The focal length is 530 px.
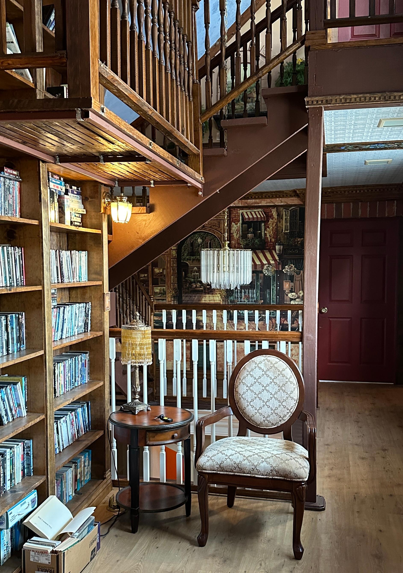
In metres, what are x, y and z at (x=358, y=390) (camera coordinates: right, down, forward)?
(2.01, 1.34, 6.73)

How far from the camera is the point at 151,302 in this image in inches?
287

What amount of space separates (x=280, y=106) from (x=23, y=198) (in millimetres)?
1786

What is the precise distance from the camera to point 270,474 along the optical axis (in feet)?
9.37

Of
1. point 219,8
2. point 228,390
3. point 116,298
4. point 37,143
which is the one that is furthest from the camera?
point 116,298

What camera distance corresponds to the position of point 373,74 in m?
3.22

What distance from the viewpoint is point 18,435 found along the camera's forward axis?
295 centimetres

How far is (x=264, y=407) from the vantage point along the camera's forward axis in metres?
3.37

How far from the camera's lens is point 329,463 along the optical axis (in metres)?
4.23

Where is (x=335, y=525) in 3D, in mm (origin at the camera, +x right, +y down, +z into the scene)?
(820, 1462, 3205)

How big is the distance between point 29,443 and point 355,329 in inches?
204

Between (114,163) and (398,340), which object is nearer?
(114,163)

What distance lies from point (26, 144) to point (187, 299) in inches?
208

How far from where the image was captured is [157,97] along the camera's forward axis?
8.43ft

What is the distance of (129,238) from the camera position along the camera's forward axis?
4.09m

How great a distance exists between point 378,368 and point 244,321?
2.31 meters

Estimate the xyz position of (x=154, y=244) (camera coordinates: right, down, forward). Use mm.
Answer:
(-413, -371, 4698)

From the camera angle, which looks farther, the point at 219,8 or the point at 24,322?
the point at 219,8

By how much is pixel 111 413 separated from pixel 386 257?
15.6 ft

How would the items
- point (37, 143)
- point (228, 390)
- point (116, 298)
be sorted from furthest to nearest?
point (116, 298) > point (228, 390) > point (37, 143)

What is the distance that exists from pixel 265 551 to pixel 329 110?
106 inches

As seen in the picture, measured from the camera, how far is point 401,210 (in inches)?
270

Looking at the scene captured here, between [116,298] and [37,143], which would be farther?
[116,298]
